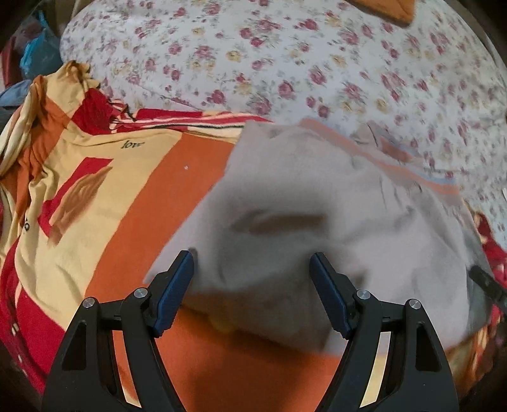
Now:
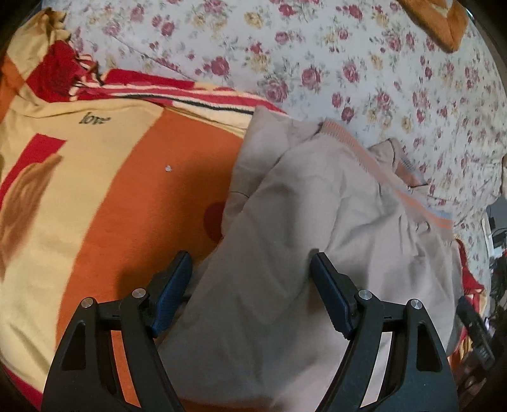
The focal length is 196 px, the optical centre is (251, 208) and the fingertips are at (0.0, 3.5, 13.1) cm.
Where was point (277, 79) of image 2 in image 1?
[260, 98]
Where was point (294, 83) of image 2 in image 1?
[274, 97]
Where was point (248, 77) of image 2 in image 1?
[239, 101]
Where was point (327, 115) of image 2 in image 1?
[306, 116]
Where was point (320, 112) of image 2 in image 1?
[300, 115]
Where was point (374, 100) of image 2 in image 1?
[343, 93]
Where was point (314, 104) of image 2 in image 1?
[293, 109]
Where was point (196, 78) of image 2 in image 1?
[203, 108]
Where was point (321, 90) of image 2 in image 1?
[296, 97]
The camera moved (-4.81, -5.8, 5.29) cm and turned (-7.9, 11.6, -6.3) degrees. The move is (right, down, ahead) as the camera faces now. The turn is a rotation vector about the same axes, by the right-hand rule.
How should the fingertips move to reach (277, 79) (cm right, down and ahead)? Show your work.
Match in image 1: (260, 98)
Lens distortion: significant, but it mostly cancels in the depth
Without the rotation = (260, 98) rotated by (7.9, -11.6, 6.3) degrees = (234, 58)
Disparity in x = 234 - 277 = -43 px
Pixels from centre = 234 - 251 = -17 px
Depth = (focal length * move right - pixels from centre * move ahead) / disparity = (196 * (-4.81) - (-17) * 5.29) / (-43) = (-942.76 - (-89.93)) / (-43) = -852.83 / (-43) = 19.8 cm
Right of the camera ≈ 3.2 cm
Down from the camera ≈ -15.5 cm
From the fingertips = (right, down, depth) - fingertips = (3.2, -15.5, 19.8) - (0.0, 3.5, 13.1) = (3.2, -19.0, 6.7) cm
Is that point where the fingertips would close? no
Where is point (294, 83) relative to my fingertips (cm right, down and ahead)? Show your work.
Match in image 1: (274, 97)
Lens distortion: significant, but it mostly cancels in the depth
Without the rotation = (274, 97) rotated by (7.9, -11.6, 6.3) degrees = (249, 61)
Disparity in x = 249 - 294 = -45 px
Pixels from centre = 249 - 251 = -2 px
Depth = (focal length * move right - pixels from centre * move ahead) / disparity = (196 * (-4.81) - (-2) * 5.29) / (-45) = (-942.76 - (-10.58)) / (-45) = -932.18 / (-45) = 20.7 cm
Right of the camera ≈ 5.5 cm
Down from the camera ≈ -15.8 cm
From the fingertips = (right, down, depth) - fingertips = (5.5, -15.8, 20.7) - (0.0, 3.5, 13.1) = (5.5, -19.3, 7.6) cm
Is that point where the fingertips would close? no
